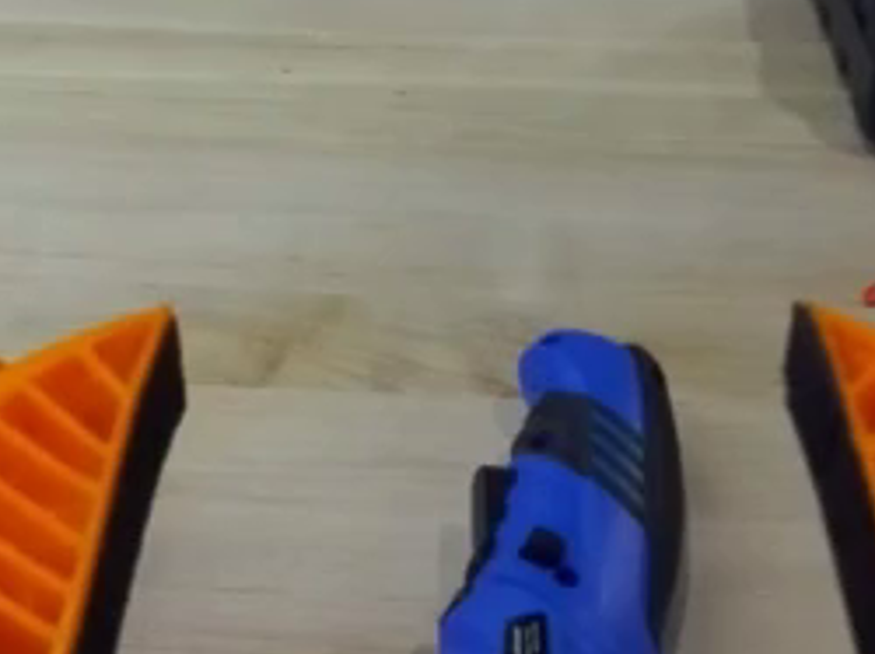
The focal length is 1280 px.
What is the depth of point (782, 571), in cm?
35.0
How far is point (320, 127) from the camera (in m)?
0.52
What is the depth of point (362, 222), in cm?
47.1
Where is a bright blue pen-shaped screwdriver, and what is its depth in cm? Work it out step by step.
Location: (561, 620)
Edges: (442, 619), (664, 650)
Apparent size = sqrt((664 - 442)**2 + (650 - 619)**2) = 224 px
Actual size ~ 5.2 cm
Distance = focal length * actual size / apparent size = 1280 * 5.2 / 224 = 29.7 cm
